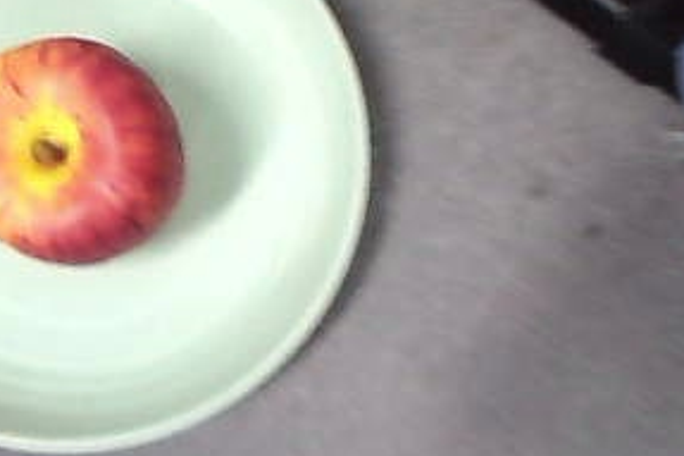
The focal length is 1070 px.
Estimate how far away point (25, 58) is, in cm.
33.4
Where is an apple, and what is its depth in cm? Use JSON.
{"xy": [65, 137], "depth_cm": 32.9}
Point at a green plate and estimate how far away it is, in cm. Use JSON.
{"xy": [17, 352], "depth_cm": 38.1}
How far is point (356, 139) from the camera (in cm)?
37.3
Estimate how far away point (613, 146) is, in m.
0.395
